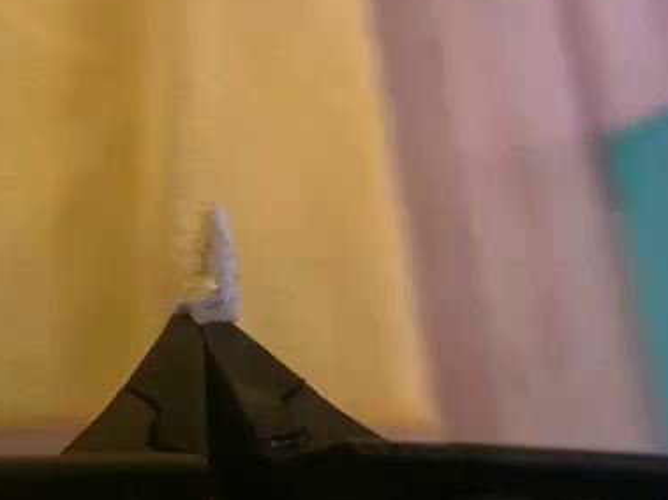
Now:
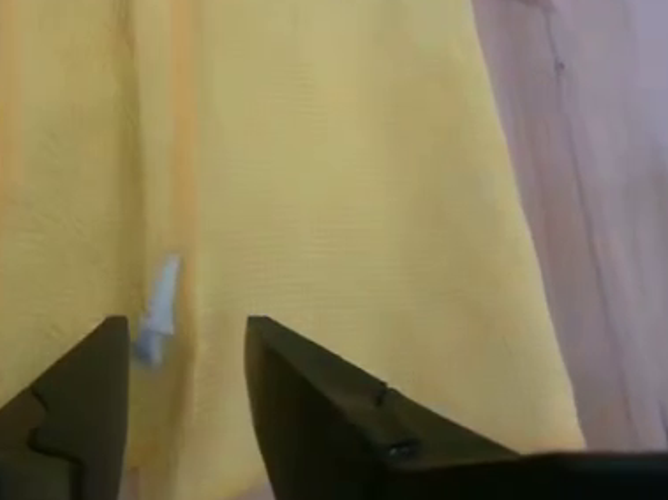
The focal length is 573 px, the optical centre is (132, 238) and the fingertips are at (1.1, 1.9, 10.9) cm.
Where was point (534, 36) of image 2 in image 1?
[409, 11]
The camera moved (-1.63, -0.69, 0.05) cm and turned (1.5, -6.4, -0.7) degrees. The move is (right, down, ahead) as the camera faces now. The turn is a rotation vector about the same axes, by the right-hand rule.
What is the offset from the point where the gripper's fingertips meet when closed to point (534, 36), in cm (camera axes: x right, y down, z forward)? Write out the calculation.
Same point in image 1: (409, 11)
Lens distortion: small
With the camera's turn undone = (409, 11) rotated by (-1.5, 6.4, 0.7) degrees = (492, 18)
Disparity in x = 492 - 534 = -42 px
Pixels from centre = 492 - 132 = 360 px
Depth = (focal length * move right - pixels from centre * move ahead) / disparity = (573 * (-1.63) - 360 * 0.05) / (-42) = (-933.99 - 18) / (-42) = -951.99 / (-42) = 22.7 cm
Right of the camera ~ 16.2 cm
Down from the camera ~ -8.1 cm
From the fingertips = (right, down, depth) - fingertips = (16.2, -8.1, 22.7) - (1.1, 1.9, 10.9) = (15.1, -10.0, 11.8) cm
Is that point where the fingertips would close? no
